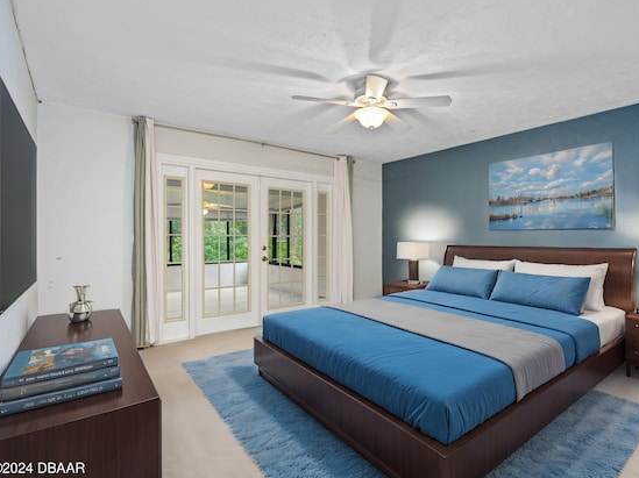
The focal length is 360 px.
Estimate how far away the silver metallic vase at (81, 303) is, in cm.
267.4
